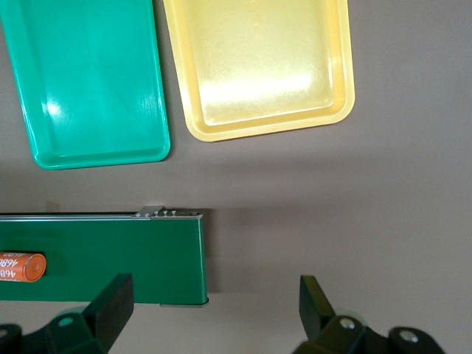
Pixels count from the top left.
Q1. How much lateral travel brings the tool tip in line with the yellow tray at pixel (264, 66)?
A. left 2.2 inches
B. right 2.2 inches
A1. B

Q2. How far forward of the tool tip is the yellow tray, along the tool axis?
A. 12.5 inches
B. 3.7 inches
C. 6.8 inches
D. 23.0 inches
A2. A

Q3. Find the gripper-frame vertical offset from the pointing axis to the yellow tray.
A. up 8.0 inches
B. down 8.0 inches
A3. A

